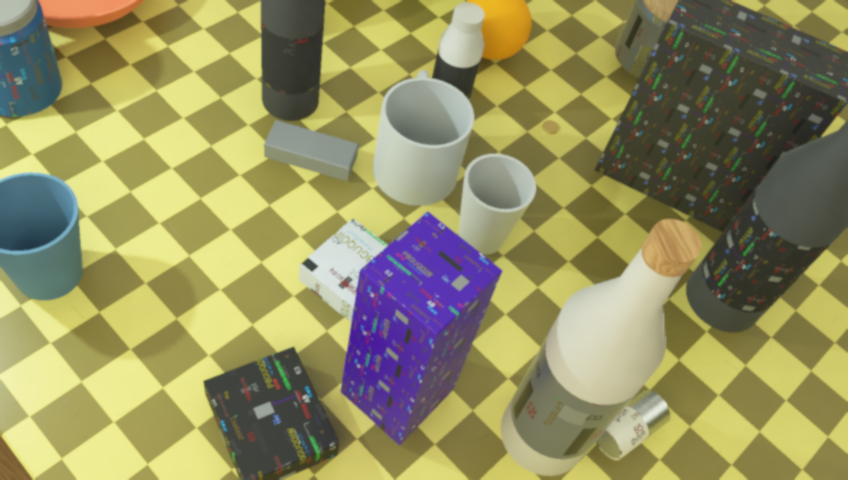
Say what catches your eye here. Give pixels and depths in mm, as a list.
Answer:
- box [415, 324]: 576 mm
- cup [496, 191]: 842 mm

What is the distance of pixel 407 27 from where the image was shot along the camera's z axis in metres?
1.011

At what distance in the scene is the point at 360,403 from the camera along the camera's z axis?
28.76 inches

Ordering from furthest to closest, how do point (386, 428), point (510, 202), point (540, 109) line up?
point (540, 109) > point (510, 202) > point (386, 428)

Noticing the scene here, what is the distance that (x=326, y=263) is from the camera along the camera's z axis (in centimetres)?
78.3

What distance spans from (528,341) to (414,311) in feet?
0.844

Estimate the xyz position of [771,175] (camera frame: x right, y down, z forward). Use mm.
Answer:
(285, -53, 715)

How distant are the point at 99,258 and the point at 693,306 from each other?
559 mm

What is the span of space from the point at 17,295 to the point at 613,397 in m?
0.510

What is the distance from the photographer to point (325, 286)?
0.773 meters

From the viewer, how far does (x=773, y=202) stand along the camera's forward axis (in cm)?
70.9

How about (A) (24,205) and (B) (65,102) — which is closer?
(A) (24,205)

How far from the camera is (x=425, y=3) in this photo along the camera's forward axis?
1039mm

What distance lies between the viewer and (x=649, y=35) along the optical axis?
96.4 cm

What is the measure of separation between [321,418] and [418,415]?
7.8cm

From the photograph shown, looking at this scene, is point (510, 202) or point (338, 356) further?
point (510, 202)

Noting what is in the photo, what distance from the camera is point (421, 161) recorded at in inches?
32.00

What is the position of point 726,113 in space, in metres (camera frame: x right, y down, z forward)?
(0.277, -0.116, 0.798)
